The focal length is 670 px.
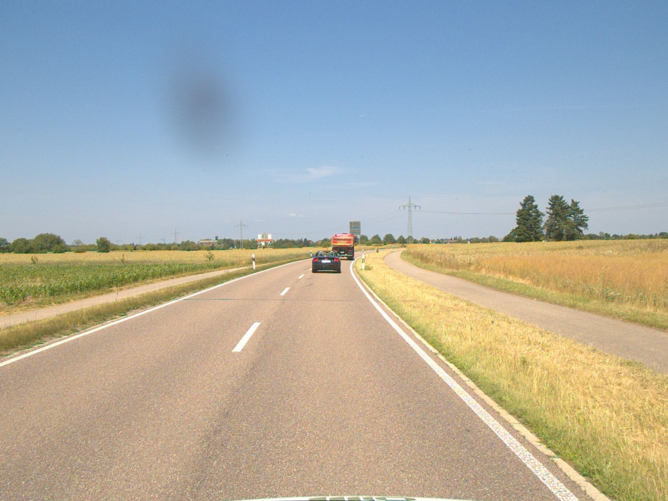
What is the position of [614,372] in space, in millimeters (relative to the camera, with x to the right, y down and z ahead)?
(3738, 1553, 9039)

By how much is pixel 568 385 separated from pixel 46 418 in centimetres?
556

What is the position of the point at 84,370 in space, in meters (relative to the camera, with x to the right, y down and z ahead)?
(-3.11, 1.43, 8.36)

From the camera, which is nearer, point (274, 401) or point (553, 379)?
point (274, 401)

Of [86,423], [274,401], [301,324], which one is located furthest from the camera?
[301,324]

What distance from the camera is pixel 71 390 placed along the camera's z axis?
281 inches

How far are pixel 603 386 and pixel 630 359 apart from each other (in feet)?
8.80

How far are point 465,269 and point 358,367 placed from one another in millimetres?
36339

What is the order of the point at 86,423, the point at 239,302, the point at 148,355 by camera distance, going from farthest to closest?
1. the point at 239,302
2. the point at 148,355
3. the point at 86,423

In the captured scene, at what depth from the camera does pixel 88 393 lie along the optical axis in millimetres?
7073

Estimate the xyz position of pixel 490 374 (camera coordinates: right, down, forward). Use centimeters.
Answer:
(188, 142, 812)

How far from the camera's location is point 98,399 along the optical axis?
22.4 feet

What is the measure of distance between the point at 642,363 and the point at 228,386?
632 centimetres

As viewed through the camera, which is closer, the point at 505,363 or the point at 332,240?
the point at 505,363

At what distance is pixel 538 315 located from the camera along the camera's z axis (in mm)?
18421

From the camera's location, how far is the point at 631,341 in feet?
44.4

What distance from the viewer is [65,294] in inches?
1170

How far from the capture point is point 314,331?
493 inches

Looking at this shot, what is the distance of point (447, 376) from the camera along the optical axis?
8356 millimetres

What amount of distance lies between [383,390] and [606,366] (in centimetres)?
381

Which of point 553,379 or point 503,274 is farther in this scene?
point 503,274

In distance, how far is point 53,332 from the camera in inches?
469

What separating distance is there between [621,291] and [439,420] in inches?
690
